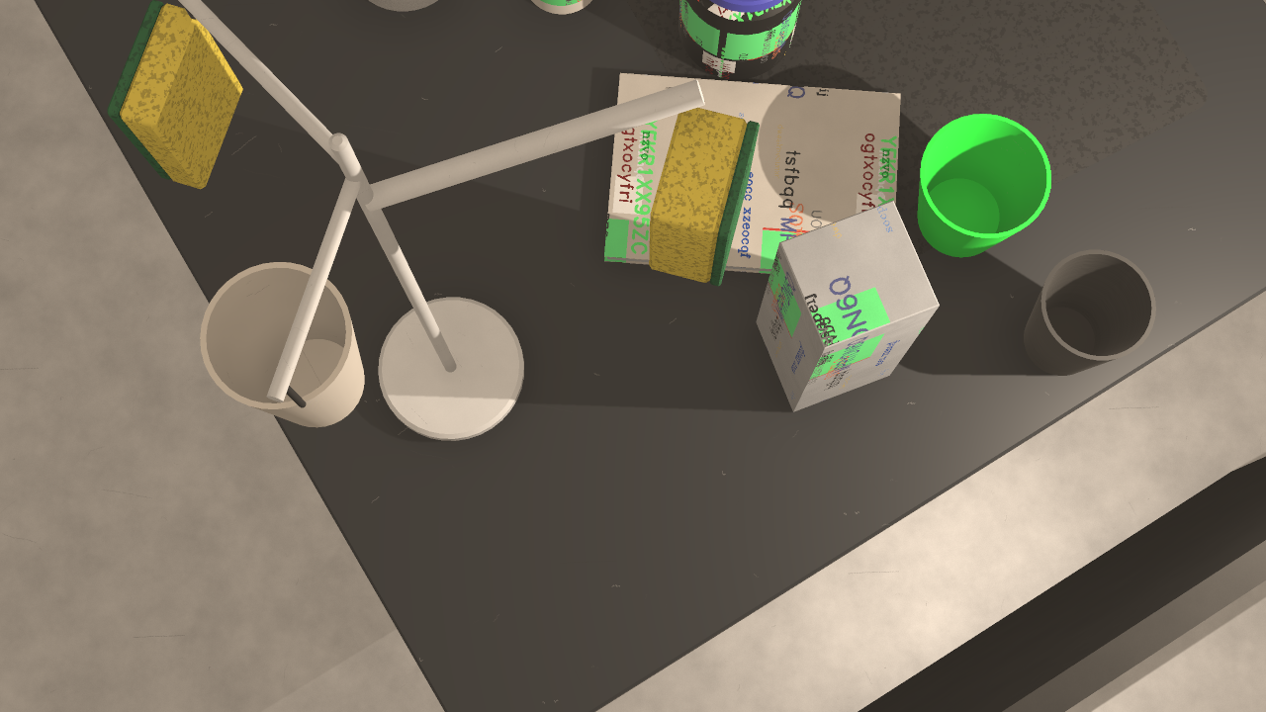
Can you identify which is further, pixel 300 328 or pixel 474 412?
pixel 474 412

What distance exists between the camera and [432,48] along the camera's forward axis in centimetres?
124.8

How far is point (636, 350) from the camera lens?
119.5 cm

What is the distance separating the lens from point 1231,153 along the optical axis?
1228 mm

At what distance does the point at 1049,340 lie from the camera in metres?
1.109

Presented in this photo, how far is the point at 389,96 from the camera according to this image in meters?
1.239

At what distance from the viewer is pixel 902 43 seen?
1248 millimetres

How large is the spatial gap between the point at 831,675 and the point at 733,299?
69.1 cm

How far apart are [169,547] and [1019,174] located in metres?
1.055

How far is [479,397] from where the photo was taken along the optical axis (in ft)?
3.848

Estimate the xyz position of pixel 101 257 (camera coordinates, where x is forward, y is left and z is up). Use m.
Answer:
(1.865, 0.604, 0.112)

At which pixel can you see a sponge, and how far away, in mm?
[175,95], 811 mm

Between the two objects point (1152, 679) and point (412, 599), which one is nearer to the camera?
point (412, 599)

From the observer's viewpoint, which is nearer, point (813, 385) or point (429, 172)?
point (429, 172)

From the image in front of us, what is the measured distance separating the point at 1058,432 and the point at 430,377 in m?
0.894

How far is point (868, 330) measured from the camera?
0.991 metres

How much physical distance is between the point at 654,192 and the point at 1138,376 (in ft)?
2.771

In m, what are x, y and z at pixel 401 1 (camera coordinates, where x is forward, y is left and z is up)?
(1.238, 0.175, 0.268)
